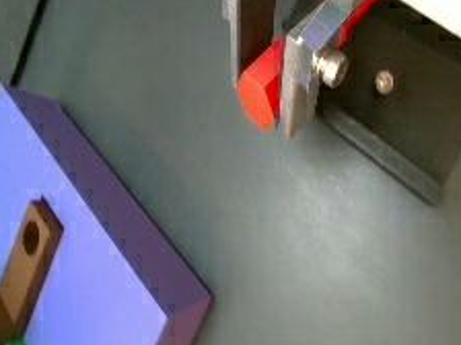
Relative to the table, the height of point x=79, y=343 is 2.1 in.
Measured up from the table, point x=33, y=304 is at 2.2 in.
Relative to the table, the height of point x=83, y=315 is 2.1 in.
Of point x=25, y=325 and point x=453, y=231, point x=453, y=231 is lower.
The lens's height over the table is 8.1 in.
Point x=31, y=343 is 2.1 in above the table.
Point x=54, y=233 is 2.4 in above the table.
